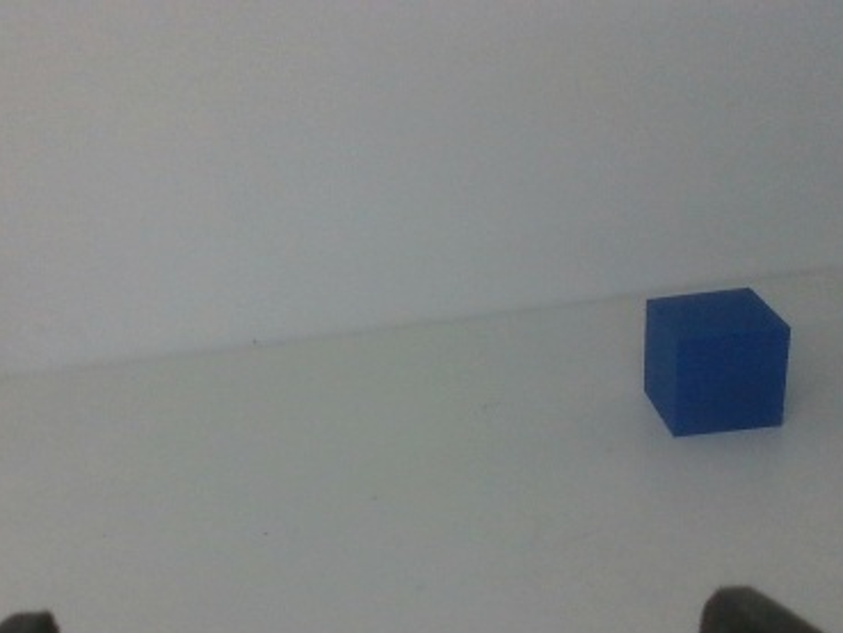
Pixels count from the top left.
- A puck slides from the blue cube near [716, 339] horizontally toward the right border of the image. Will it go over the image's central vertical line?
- No.
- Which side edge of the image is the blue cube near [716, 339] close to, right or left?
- Right.
